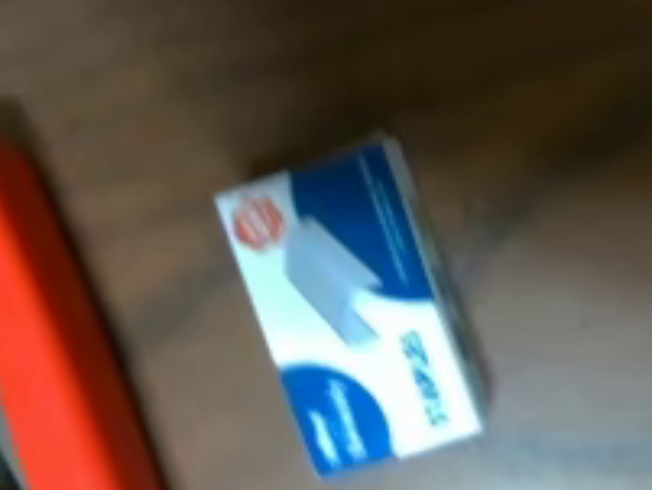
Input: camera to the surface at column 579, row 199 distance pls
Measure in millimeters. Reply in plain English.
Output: The range from the camera to the surface at column 579, row 199 is 181 millimeters.
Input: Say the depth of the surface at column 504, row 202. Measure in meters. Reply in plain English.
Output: The distance between the lens and the surface at column 504, row 202 is 0.18 meters.
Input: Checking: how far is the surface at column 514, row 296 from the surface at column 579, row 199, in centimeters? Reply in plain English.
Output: Between the surface at column 514, row 296 and the surface at column 579, row 199, the distance is 2 centimeters.
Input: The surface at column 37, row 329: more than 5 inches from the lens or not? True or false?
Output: true
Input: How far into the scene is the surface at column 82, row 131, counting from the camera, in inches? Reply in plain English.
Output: Measured from the camera, the surface at column 82, row 131 is 8 inches away.
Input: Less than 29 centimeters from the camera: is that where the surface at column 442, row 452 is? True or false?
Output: true
